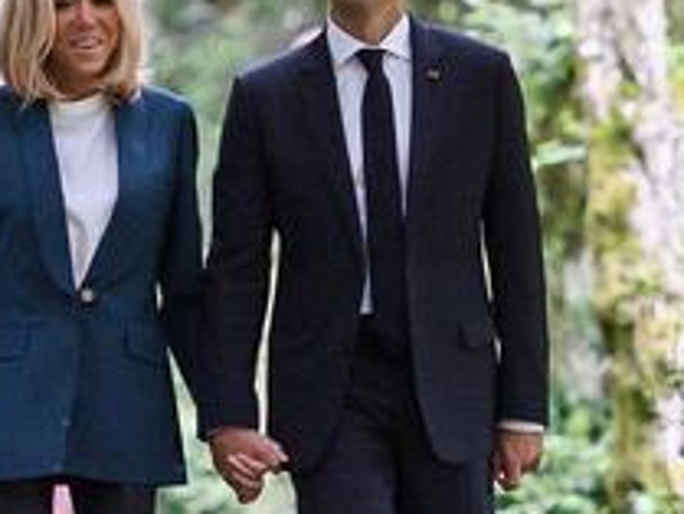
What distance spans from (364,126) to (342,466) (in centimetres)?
74

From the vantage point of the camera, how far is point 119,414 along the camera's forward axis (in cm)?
1082

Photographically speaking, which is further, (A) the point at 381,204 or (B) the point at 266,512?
(B) the point at 266,512

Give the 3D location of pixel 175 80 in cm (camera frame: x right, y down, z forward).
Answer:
(-138, -146, 4235)

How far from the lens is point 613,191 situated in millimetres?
26514

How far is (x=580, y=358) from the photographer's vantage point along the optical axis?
32.4 meters

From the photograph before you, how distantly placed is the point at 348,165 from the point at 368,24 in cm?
32

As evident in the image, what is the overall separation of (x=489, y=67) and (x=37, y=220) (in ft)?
3.39

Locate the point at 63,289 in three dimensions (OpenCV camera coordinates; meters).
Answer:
(-0.60, 0.07, 10.96)

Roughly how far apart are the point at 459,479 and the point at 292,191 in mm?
709

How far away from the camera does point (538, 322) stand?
11070mm

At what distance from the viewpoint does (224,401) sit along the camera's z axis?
10847mm

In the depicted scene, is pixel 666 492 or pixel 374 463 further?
pixel 666 492

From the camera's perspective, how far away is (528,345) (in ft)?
36.3

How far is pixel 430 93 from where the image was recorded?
430 inches

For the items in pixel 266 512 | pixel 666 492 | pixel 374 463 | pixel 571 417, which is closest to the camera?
pixel 374 463

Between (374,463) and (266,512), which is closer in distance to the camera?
(374,463)

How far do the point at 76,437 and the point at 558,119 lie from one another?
19.0m

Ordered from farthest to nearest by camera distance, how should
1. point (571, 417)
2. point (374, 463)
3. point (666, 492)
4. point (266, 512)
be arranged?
point (266, 512) → point (571, 417) → point (666, 492) → point (374, 463)

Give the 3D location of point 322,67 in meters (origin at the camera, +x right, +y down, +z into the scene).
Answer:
(-0.04, -0.40, 10.94)

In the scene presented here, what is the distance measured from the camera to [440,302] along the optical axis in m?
10.8

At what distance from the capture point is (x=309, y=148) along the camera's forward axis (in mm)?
10881

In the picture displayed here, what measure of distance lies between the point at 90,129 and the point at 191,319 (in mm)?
482
